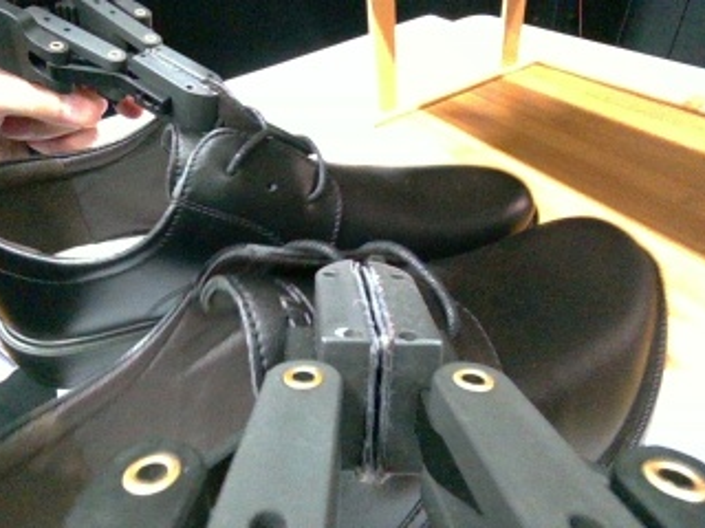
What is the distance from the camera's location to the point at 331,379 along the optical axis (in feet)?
0.229

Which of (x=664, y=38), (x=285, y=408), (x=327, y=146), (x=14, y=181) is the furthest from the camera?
(x=664, y=38)

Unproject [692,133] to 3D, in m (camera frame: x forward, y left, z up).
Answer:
(0.355, -0.237, 0.092)

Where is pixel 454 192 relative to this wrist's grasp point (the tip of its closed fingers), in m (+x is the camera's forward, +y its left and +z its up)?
(0.139, -0.053, 0.043)

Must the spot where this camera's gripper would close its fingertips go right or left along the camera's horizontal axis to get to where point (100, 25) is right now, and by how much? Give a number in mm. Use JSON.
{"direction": "left", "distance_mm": 115}

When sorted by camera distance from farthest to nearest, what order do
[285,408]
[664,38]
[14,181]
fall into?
[664,38]
[14,181]
[285,408]

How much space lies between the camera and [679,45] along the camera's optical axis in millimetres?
1498

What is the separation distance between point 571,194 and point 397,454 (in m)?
0.281

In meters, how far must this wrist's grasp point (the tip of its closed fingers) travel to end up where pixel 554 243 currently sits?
0.123

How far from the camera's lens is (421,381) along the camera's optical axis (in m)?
0.080

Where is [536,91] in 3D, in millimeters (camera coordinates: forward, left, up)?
(428, -158, 150)

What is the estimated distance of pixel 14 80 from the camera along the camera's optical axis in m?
0.199

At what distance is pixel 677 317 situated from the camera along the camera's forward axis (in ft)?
0.793

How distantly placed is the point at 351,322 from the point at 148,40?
0.618ft

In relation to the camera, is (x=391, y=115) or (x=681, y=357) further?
(x=391, y=115)

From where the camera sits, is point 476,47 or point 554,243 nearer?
point 554,243

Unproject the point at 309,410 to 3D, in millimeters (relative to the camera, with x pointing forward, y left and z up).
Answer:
(63, 6, -19)

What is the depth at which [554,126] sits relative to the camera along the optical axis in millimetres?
382

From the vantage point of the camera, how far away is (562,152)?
0.354 metres

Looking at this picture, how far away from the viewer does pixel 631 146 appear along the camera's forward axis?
13.82 inches

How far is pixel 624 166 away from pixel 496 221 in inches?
5.86

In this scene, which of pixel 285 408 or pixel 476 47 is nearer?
pixel 285 408

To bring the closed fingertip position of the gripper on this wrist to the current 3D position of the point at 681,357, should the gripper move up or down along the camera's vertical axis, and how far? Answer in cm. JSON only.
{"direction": "down", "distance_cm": 3.5}

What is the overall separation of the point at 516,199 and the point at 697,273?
0.100m

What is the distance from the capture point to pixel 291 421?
6.0cm

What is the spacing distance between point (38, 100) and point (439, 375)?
22.0 centimetres

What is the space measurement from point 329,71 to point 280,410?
51.8 cm
